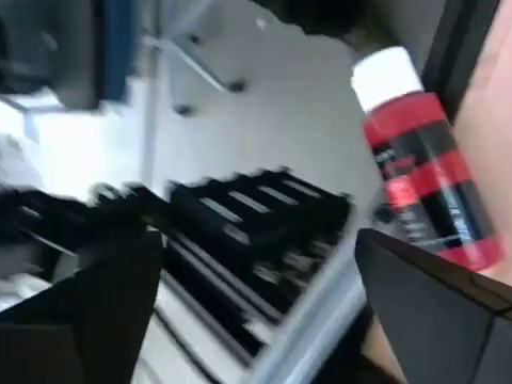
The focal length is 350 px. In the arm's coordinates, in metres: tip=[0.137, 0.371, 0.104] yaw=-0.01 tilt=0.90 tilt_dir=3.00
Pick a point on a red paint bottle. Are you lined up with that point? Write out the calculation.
Red paint bottle: pixel (425, 160)
Going straight down, the gripper lands at: (392, 203)
Gap right in the image ≈ 0.010 m
Gap up in the image ≈ 0.020 m
Image right, in the arm's axes = (cos(yaw), sin(yaw)) = (cos(-0.01), sin(-0.01)) = (1.000, -0.010)
Image up, in the arm's axes = (-sin(yaw), cos(yaw)) = (0.010, 1.000)
Move = gap right · image right + gap up · image up = 0.010 · (1.000, -0.010) + 0.020 · (0.010, 1.000) = (0.010, 0.020) m
New position = tip + move = (0.137, 0.371) + (0.010, 0.020) = (0.147, 0.391) m
Distance to move = √(0.010² + 0.020²) = 0.022 m
Lined up (within 0.02 m)? 0.022 ≥ 0.02, so no
